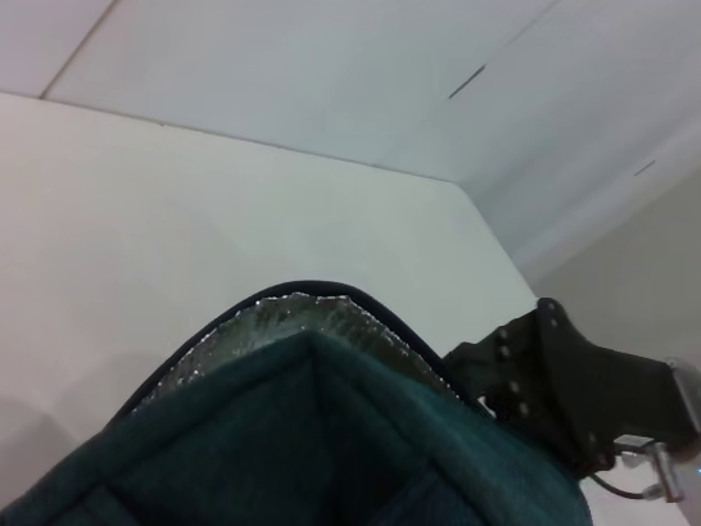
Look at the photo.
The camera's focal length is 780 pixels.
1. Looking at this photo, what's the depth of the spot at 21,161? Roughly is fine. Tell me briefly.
From the viewpoint of this photo, the spot at 21,161 is 17 inches away.
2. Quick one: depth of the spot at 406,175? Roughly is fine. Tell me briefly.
Along the camera's viewing axis, the spot at 406,175 is 33 inches out.
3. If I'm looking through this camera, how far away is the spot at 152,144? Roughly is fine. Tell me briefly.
Looking through the camera, the spot at 152,144 is about 21 inches away.
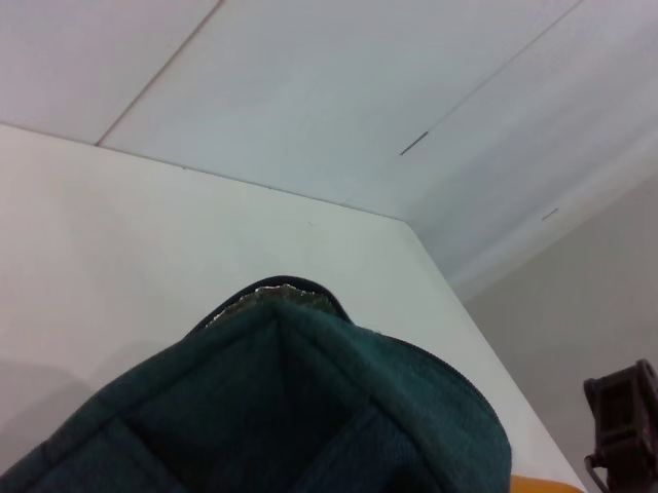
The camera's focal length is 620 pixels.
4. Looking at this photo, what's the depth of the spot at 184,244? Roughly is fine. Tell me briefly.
From the viewpoint of this photo, the spot at 184,244 is 20 inches away.
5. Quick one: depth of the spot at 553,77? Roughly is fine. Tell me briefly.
Along the camera's viewing axis, the spot at 553,77 is 30 inches out.
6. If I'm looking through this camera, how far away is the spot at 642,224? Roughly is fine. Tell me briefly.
Looking through the camera, the spot at 642,224 is about 62 inches away.
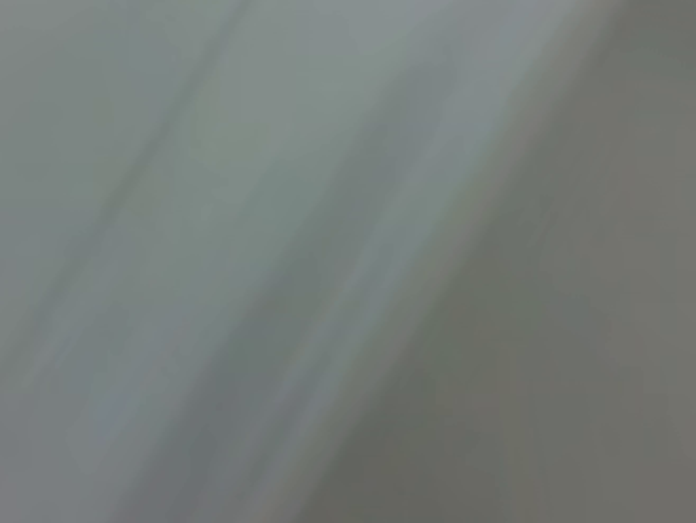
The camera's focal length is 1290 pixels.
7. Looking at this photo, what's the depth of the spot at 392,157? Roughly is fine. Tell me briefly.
From the viewpoint of this photo, the spot at 392,157 is 40 inches away.
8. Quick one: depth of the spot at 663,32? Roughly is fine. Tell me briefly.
Along the camera's viewing axis, the spot at 663,32 is 69 inches out.
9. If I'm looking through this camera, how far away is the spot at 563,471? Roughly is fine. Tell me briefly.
Looking through the camera, the spot at 563,471 is about 65 inches away.
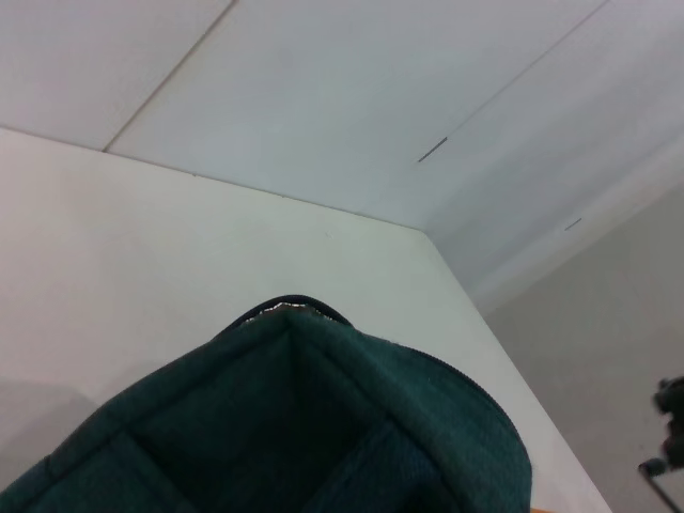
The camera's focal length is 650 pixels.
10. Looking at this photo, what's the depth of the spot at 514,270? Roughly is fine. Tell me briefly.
From the viewpoint of this photo, the spot at 514,270 is 59 inches away.
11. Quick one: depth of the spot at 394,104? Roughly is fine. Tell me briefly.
Along the camera's viewing axis, the spot at 394,104 is 25 inches out.
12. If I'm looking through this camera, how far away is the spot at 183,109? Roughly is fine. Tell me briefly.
Looking through the camera, the spot at 183,109 is about 20 inches away.
